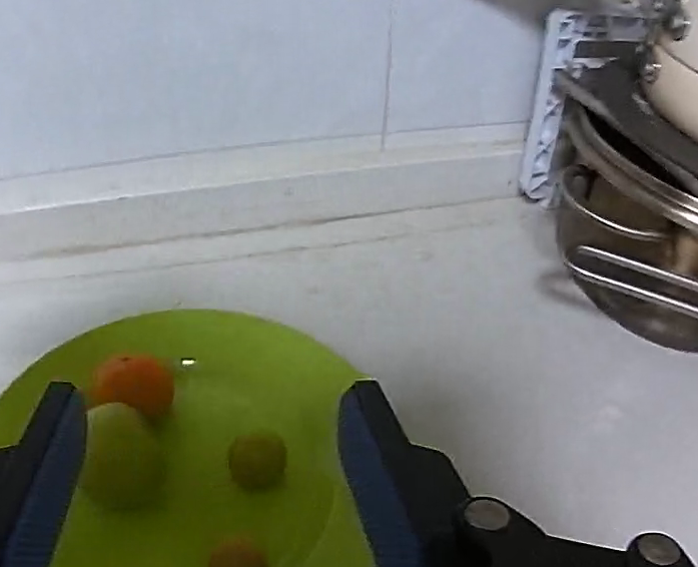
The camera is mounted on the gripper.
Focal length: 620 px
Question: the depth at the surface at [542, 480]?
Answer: Maybe 12.4 inches.

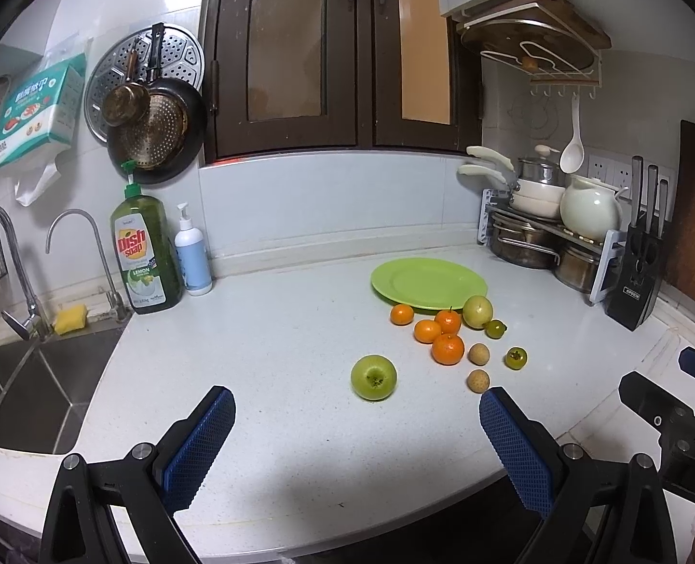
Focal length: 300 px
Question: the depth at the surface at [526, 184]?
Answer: Maybe 24.2 inches.

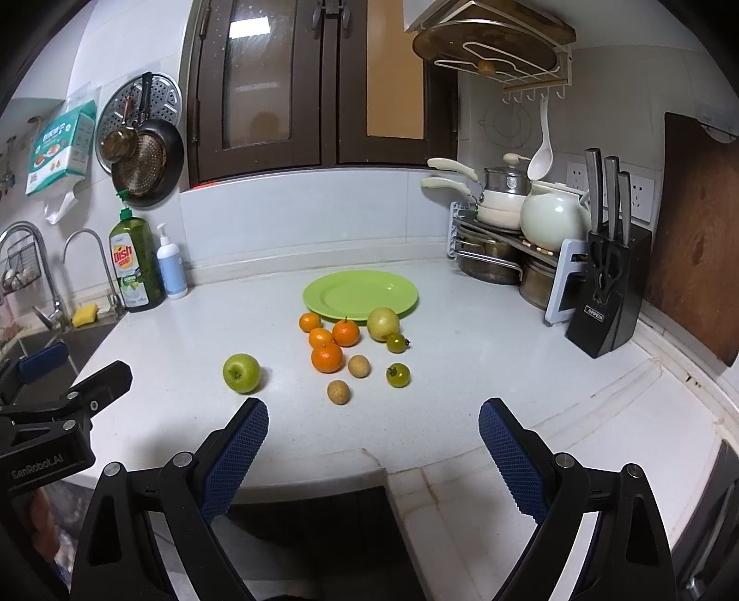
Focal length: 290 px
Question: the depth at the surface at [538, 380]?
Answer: Maybe 13.6 inches.

